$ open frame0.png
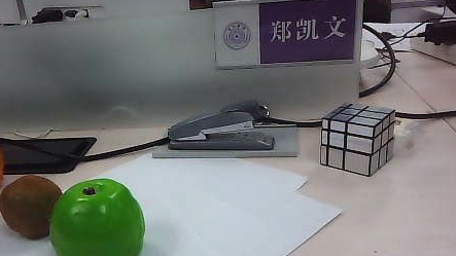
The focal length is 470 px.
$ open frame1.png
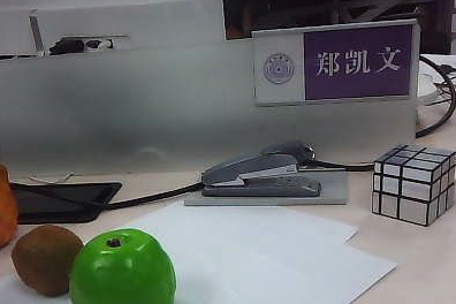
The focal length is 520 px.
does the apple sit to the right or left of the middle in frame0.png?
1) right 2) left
2)
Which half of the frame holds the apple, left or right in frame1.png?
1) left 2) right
1)
